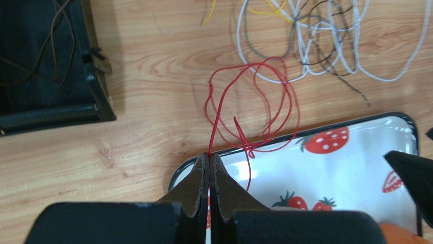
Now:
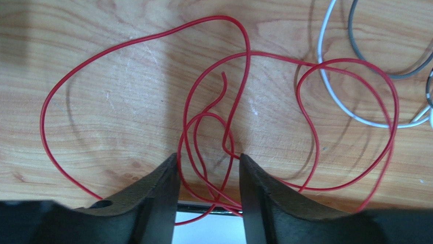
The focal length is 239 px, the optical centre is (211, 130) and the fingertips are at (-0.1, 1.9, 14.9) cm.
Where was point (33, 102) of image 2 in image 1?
[129, 126]
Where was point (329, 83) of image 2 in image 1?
[256, 71]
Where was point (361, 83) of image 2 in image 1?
[269, 66]
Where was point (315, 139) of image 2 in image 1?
[264, 99]
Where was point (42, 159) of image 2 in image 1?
[135, 158]
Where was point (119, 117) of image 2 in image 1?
[169, 120]
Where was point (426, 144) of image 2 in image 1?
[317, 83]
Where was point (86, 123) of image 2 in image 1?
[154, 129]
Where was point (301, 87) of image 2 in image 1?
[245, 77]
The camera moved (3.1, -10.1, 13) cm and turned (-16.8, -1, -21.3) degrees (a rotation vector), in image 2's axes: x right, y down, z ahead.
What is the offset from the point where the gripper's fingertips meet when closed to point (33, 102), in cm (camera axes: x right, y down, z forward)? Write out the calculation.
Same point in image 1: (129, 126)
Lens distortion: small
With the camera's turn undone = (129, 126) rotated by (16.8, 1, 21.3) degrees = (149, 24)
Parallax in x = 149 - 33 = 116 px
Pixels from centre = 149 - 211 = -62 px
Depth = (focal length × move right - pixels from centre × move ahead) / parallax = (239 × 3.1 - (-62) × 13) / 116 = (740.9 - (-806)) / 116 = 1546.9 / 116 = 13.3 cm
Right of the camera = (x - centre x) × depth / focal length = (33 - 211) × 13.3 / 239 = -9.9 cm
Down from the camera = (y - centre y) × depth / focal length = (102 - 130) × 13.3 / 239 = -1.6 cm
Offset = (right, down, depth) - fingertips = (-9.9, -1.6, 13.3) - (-0.1, 1.9, 14.9) = (-9.8, -3.5, -1.6) cm
If I closed now, would that point be between the fingertips? no
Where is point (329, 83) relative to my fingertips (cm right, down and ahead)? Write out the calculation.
Same point in image 1: (256, 71)
Lens distortion: small
With the camera's turn undone = (256, 71) rotated by (16.8, 1, 21.3) degrees = (300, 15)
Parallax in y = 15 - 83 = -68 px
Pixels from centre = 15 - 130 = -115 px
Depth = (focal length × move down - pixels from centre × move ahead) / parallax = (239 × (-10.1) - (-115) × 13) / (-68) = (-2413.9 - (-1495)) / (-68) = -918.9 / (-68) = 13.5 cm
Right of the camera = (x - centre x) × depth / focal length = (329 - 211) × 13.5 / 239 = 6.7 cm
Down from the camera = (y - centre y) × depth / focal length = (83 - 130) × 13.5 / 239 = -2.7 cm
Offset = (right, down, depth) - fingertips = (6.7, -2.7, 13.5) - (-0.1, 1.9, 14.9) = (6.8, -4.6, -1.4) cm
If I closed now, would that point be between the fingertips? no
